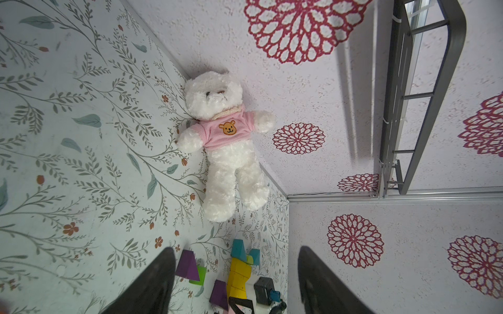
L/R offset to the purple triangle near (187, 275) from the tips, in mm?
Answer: Left: 22 millimetres
